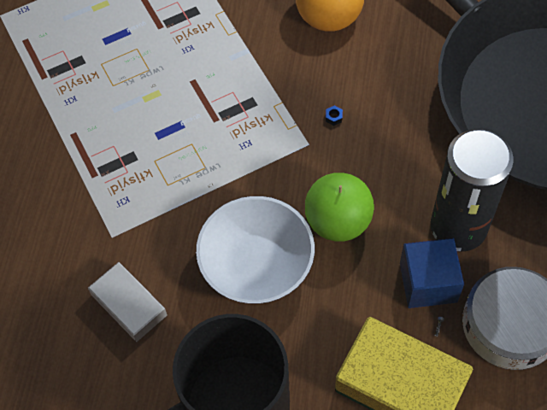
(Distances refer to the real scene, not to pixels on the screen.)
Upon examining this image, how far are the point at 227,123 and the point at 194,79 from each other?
0.063 m

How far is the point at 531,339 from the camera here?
33.07 inches

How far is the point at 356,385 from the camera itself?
82.4 cm

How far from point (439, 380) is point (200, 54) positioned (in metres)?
0.420

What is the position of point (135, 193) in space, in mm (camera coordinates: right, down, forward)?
(-132, -11, 955)

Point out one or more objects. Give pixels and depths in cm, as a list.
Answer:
- can (471, 188): 80.9 cm
- block (127, 301): 88.3 cm

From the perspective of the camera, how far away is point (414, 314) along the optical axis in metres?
0.890

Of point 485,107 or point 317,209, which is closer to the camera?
point 317,209

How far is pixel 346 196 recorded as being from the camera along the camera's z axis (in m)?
0.882

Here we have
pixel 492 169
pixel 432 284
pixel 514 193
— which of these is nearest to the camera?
pixel 492 169

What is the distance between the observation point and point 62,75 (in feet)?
3.348

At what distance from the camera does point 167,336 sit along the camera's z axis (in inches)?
34.93

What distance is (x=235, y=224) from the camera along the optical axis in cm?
92.3

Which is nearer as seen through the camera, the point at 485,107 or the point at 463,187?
the point at 463,187

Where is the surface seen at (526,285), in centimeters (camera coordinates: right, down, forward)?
(21.8, 7.0, 86.2)

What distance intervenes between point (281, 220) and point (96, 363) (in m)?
0.209

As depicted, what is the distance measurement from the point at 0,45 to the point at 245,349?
0.432 m

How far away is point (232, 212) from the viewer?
917 mm
